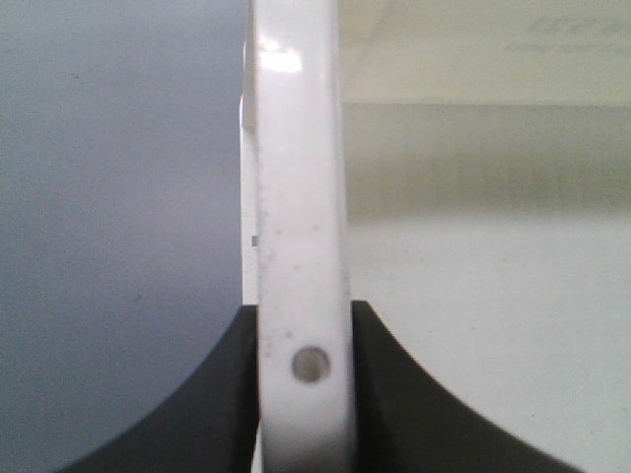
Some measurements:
- point (324,281)/point (551,88) farther from lens: point (551,88)
- point (117,441)/point (342,292) farther from lens: point (342,292)
- camera depth of point (511,310) (inches): 12
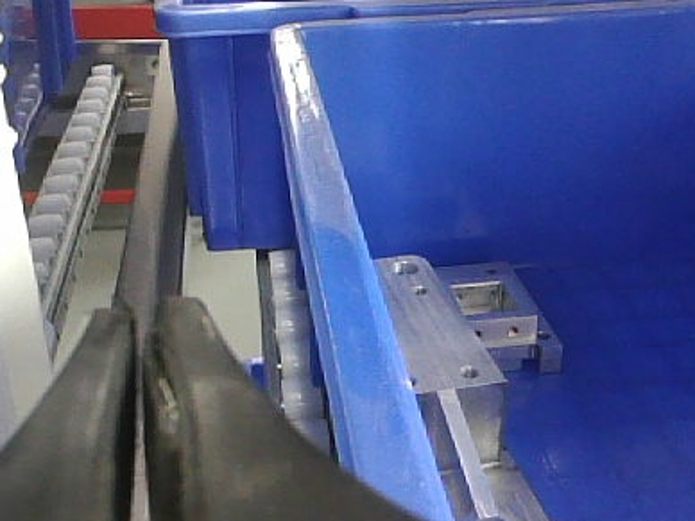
- point (692,437)/point (622,149) farther from lens: point (622,149)
- point (282,503)/point (208,246) farther from lens: point (208,246)
- camera depth of point (624,281) (inches): 21
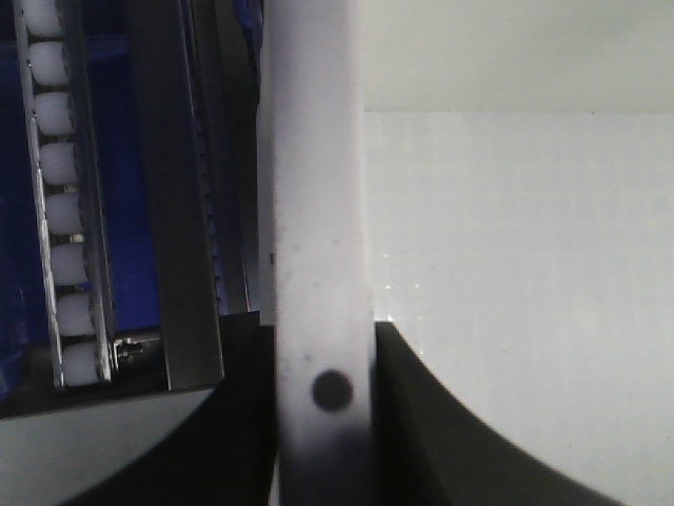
- point (318,99)/point (558,266) farther from lens: point (558,266)
- point (612,52)/point (211,308) farther from lens: point (211,308)
- camera depth of point (560,462) (inches): 12
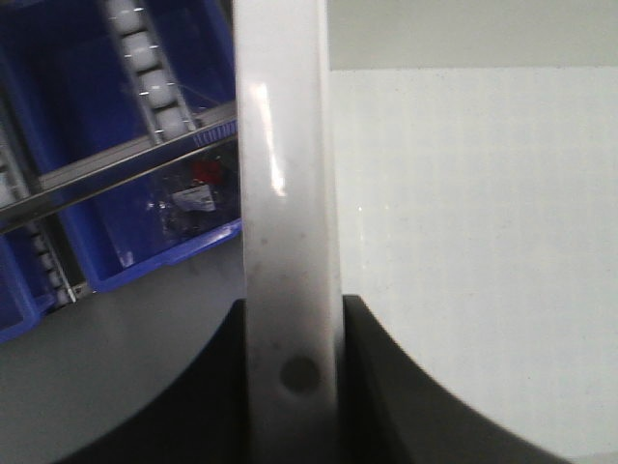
- point (535,364)/point (334,211) farther from lens: point (535,364)
- point (526,298)/point (183,32) farther from lens: point (183,32)
- camera depth of point (277,200) (inches): 3
